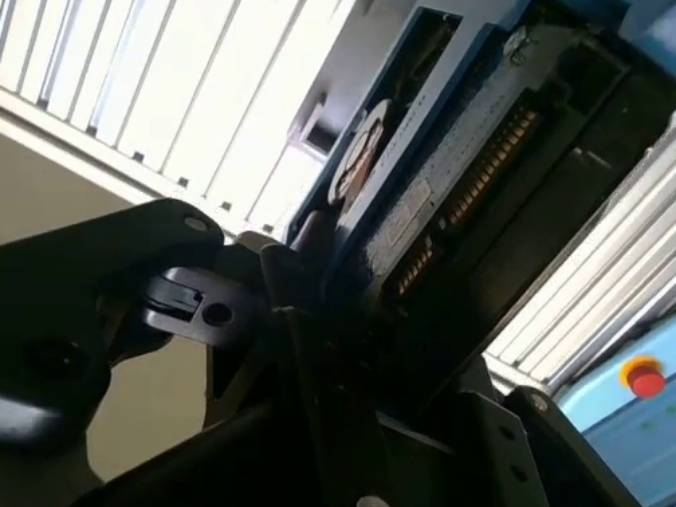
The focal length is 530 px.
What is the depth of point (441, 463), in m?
0.09
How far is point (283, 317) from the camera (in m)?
0.10
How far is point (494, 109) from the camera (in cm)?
9.5
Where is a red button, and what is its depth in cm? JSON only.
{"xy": [645, 381], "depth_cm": 47.0}
